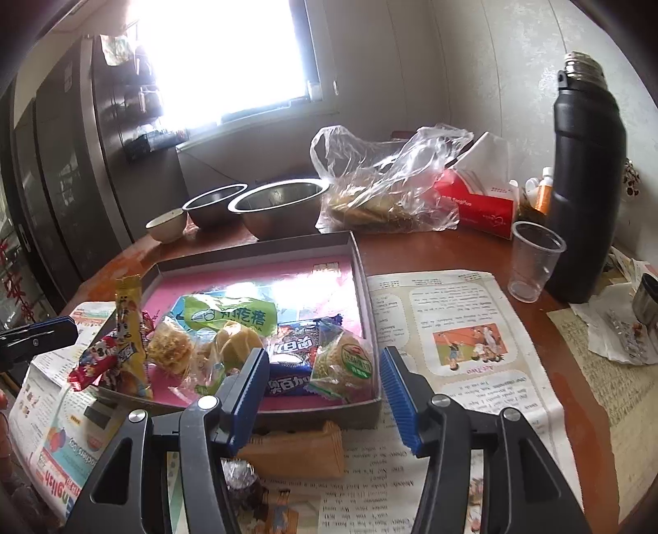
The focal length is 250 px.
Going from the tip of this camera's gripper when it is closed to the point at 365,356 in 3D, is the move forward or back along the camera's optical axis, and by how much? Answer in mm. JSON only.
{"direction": "forward", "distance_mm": 23}

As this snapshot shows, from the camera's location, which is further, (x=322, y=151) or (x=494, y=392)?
(x=322, y=151)

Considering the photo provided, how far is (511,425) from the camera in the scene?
5.6 cm

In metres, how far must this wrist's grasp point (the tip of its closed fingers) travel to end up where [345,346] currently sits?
0.02

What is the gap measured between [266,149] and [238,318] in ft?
4.17

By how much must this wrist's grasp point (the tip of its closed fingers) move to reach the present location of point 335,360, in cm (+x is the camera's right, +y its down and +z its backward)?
(0.4, 0.6, -1.4)

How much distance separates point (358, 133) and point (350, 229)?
1.03 metres

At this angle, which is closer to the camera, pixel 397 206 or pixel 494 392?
pixel 494 392

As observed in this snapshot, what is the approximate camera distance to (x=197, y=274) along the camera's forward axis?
331mm

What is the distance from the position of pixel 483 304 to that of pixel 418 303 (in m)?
0.07

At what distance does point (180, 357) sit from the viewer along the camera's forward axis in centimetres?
18.6

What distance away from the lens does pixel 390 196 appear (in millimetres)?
325

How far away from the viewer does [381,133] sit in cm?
113.2

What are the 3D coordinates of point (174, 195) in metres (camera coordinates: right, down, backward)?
(-0.812, -0.492, -1.111)

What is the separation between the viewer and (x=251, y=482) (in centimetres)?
10.3

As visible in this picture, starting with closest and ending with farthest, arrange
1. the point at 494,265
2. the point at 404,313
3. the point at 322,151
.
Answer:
the point at 404,313
the point at 494,265
the point at 322,151

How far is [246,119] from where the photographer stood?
106.2 centimetres

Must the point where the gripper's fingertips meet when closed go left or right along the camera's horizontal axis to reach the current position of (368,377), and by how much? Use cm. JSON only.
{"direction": "right", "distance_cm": 2.4}

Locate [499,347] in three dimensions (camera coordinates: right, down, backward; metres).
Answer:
(0.150, 0.052, -0.178)

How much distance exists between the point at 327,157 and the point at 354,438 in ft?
1.17

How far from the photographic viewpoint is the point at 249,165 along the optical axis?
47.80 inches

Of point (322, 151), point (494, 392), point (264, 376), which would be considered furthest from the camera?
point (322, 151)

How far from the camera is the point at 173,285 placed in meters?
0.32

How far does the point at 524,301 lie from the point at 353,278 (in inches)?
7.91

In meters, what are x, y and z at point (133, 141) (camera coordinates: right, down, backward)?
(-0.794, -0.602, -0.681)

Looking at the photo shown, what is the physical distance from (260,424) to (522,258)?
0.28 metres

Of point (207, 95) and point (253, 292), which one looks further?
point (207, 95)
